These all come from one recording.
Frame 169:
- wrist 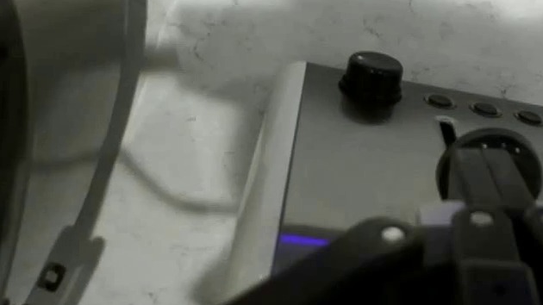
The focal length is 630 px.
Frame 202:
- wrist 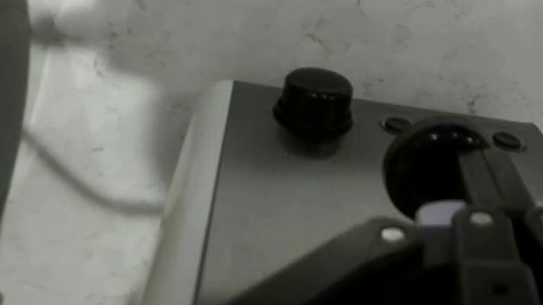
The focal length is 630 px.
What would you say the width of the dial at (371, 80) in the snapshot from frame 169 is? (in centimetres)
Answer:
About 2.6 centimetres.
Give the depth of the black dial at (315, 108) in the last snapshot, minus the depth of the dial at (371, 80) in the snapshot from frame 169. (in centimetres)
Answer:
-5.2 centimetres.
